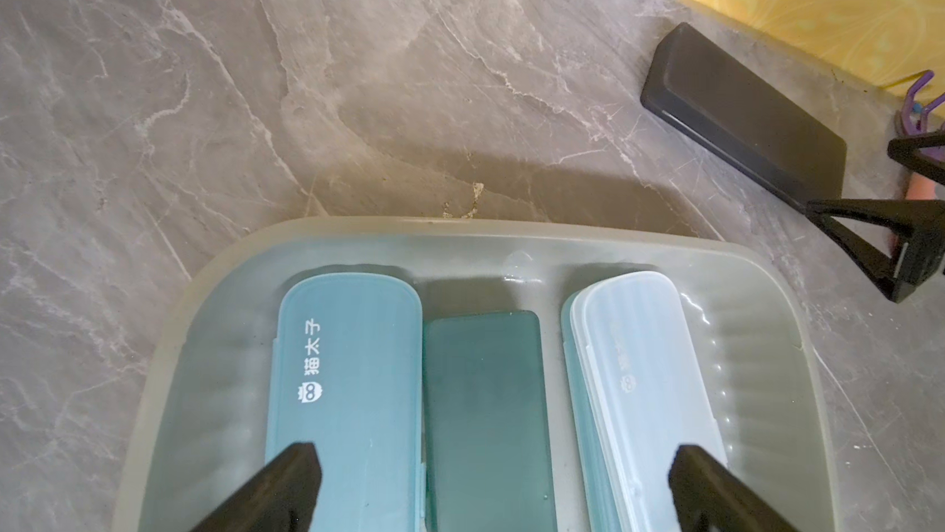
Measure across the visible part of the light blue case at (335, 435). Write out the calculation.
True size ≈ 7.4 cm
Edges: (267, 435), (420, 435)
Size in the image = 420 − 267 = 153 px
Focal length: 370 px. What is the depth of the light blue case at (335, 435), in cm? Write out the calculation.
Depth = focal length × true size ÷ size in the image = 370 × 7.4 ÷ 153 = 17.9 cm
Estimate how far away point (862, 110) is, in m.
0.410
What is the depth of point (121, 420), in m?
0.185
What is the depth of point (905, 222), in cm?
23.6
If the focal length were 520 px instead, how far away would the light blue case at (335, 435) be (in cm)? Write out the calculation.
Depth = focal length × true size ÷ size in the image = 520 × 7.4 ÷ 153 = 25.2 cm
